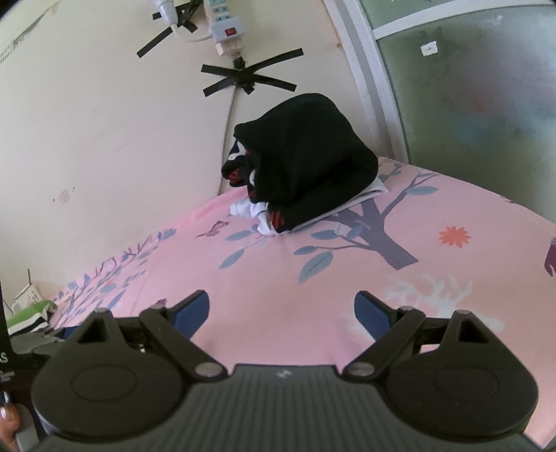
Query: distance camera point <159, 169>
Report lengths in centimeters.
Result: 50.6 centimeters.
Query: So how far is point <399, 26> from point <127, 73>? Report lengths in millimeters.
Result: 544 millimeters.
